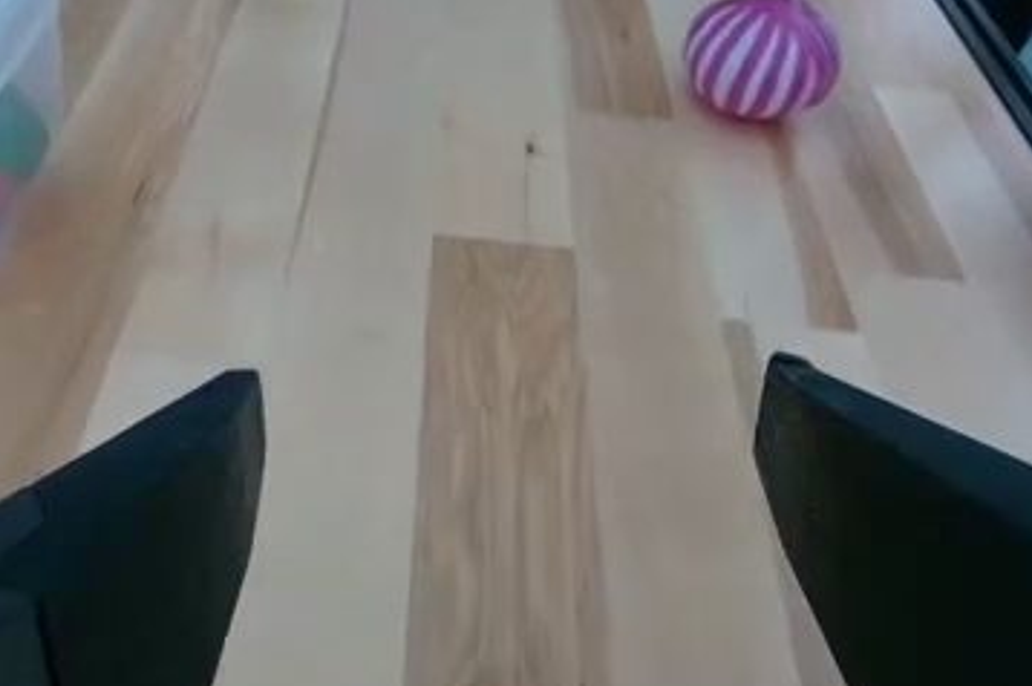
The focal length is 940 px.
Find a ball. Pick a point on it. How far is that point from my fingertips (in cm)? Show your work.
Where the fingertips would meet: pixel (504, 408), depth ≈ 11.0 cm
Ball: pixel (759, 41), depth ≈ 33.6 cm
Forward = object depth - fingertip depth = 33.6 - 11.0 = 22.6 cm
Right of the fingertips ≈ 11.3 cm
Down from the fingertips ≈ -9.2 cm
Total distance = √(forward² + right² + down²) = √(22.6² + 11.3² + (-9.2)²) = 26.9 cm
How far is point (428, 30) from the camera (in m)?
0.392
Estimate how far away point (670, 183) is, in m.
0.334
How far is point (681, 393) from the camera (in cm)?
26.8
